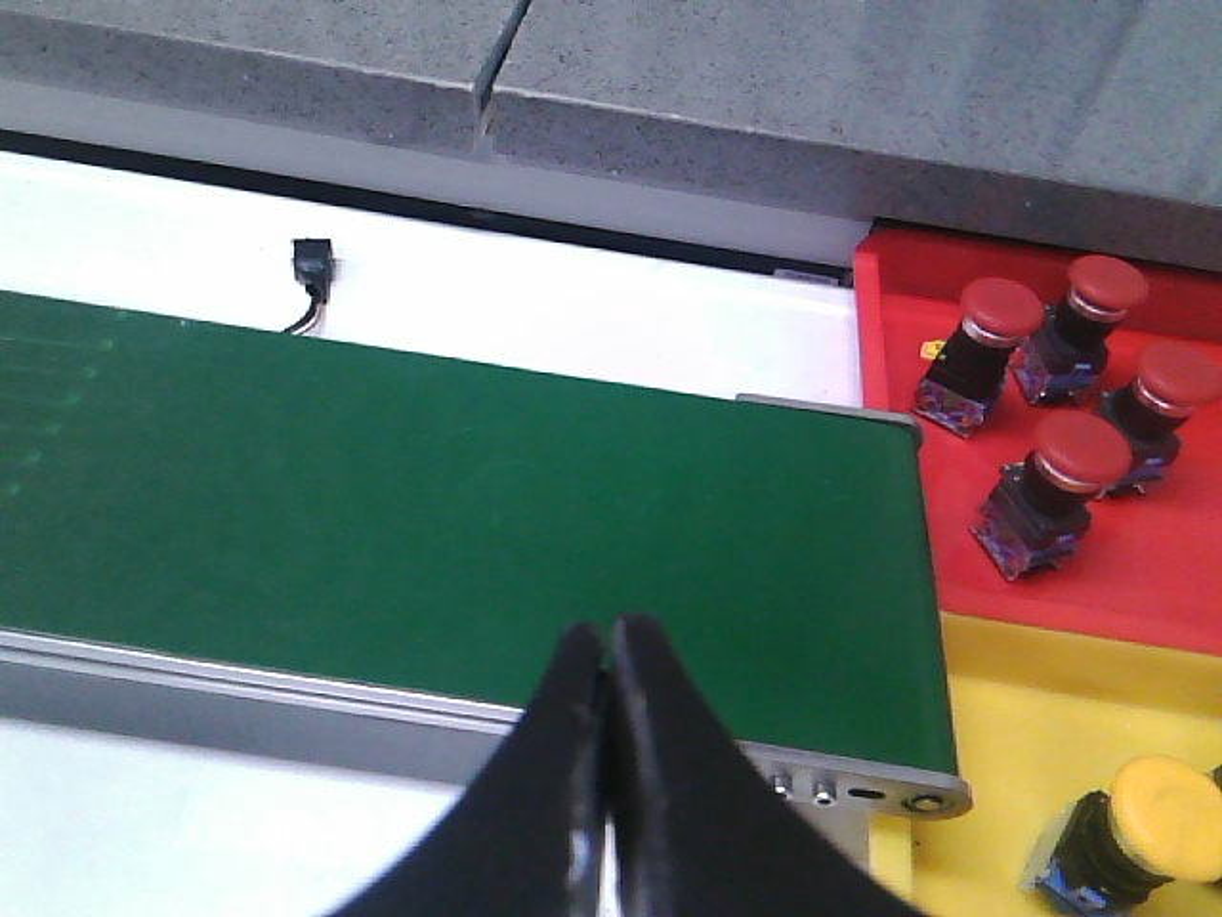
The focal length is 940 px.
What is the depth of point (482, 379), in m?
0.389
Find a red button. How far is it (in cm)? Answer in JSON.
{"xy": [1104, 281], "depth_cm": 45.3}
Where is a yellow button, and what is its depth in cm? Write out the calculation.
Position in the image: (1165, 803)
Opposite edges: (1165, 757), (1165, 875)
Size in pixels = 875 − 757 = 118 px
Actual size ≈ 3.5 cm
Depth = focal length × actual size / size in pixels = 940 × 3.5 / 118 = 27.9 cm
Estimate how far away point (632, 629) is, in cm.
10.9
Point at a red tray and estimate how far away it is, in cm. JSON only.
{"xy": [1142, 581], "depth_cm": 43.2}
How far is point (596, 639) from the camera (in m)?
0.107
